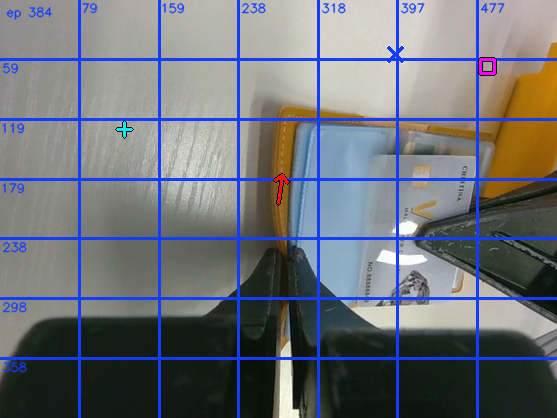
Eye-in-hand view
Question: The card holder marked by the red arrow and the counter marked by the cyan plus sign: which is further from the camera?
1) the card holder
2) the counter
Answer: 1

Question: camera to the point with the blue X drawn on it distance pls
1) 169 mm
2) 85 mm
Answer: 1

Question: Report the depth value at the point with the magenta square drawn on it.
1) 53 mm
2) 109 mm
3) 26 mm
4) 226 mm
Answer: 4

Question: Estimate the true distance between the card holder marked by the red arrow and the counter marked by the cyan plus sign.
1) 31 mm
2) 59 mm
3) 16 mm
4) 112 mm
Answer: 2

